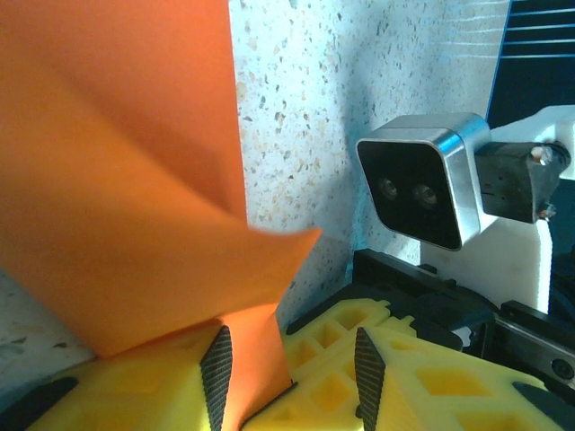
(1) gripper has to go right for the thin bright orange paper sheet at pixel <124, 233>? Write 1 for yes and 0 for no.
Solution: 0
